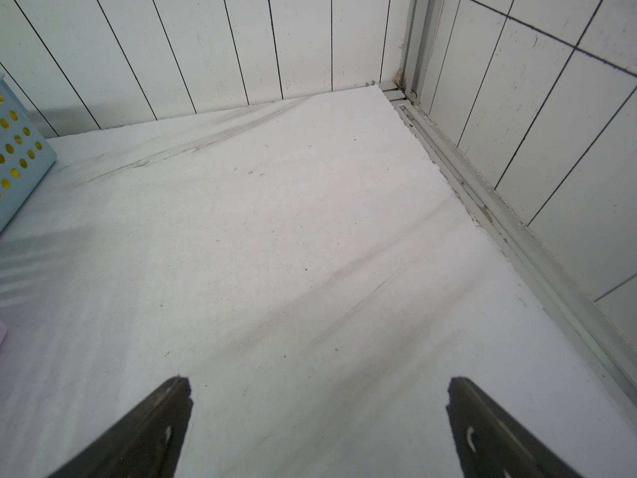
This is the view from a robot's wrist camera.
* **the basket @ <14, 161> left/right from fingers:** left: 0.297 m
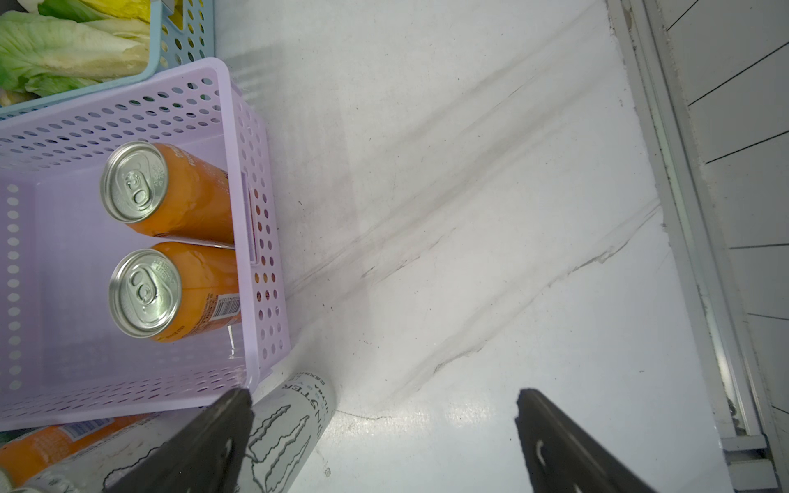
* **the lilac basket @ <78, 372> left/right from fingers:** left: 0.346 m
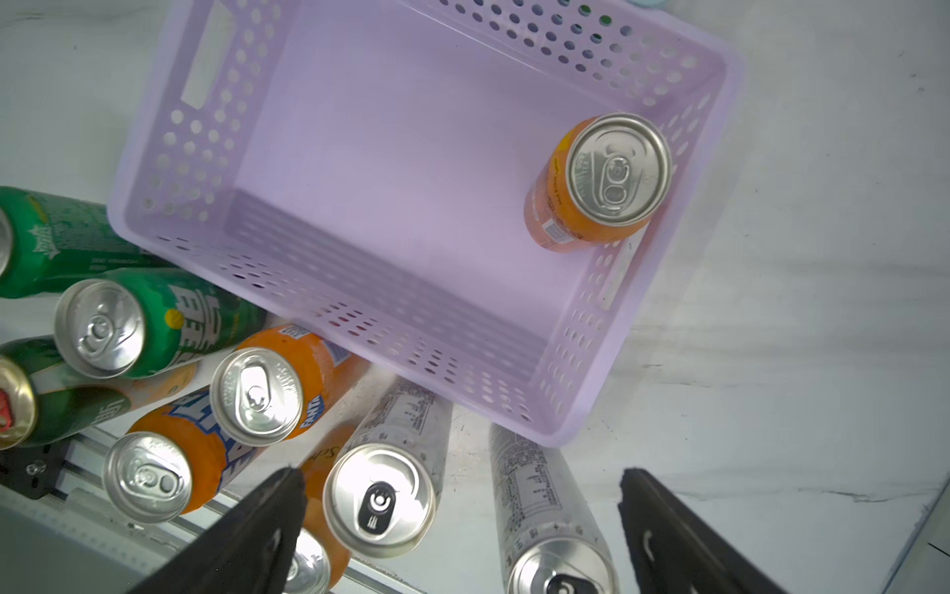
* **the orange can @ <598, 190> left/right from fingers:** right: 0.070 m
